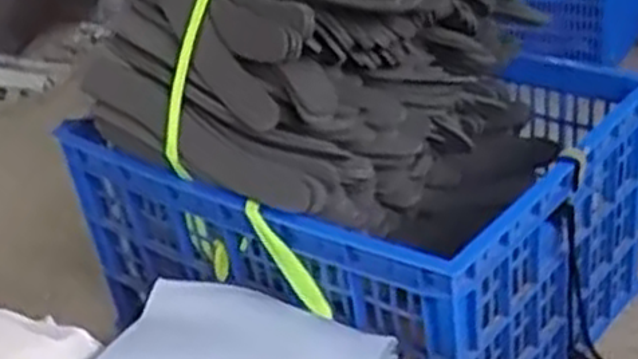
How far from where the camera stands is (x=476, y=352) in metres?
1.287

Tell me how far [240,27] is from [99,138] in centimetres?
36.9

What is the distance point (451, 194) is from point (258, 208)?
436mm

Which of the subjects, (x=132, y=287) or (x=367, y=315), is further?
(x=132, y=287)

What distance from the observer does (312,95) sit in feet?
4.132

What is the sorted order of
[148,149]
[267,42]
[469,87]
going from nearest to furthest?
[267,42]
[148,149]
[469,87]

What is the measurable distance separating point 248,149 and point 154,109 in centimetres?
16.8

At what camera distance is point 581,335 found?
1.566 m

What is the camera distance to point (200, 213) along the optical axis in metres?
1.426

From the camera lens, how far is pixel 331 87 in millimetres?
1273

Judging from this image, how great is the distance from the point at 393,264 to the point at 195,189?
34.2 cm

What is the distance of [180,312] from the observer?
1.418 meters

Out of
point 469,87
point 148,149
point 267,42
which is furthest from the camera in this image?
point 469,87

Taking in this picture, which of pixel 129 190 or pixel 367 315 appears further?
pixel 129 190

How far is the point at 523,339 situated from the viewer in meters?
1.405

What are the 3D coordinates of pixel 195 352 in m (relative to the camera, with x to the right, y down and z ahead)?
(-0.174, 0.244, 1.358)

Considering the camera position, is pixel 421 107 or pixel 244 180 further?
pixel 421 107

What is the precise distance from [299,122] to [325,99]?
4.7 cm

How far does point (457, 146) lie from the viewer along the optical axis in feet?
5.158

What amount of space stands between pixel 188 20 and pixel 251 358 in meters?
0.483

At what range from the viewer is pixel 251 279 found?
57.17 inches

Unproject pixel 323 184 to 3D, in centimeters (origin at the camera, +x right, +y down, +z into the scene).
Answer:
(0.6, 0.6, 128.9)

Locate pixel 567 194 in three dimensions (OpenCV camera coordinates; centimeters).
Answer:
(35.5, 2.2, 135.8)
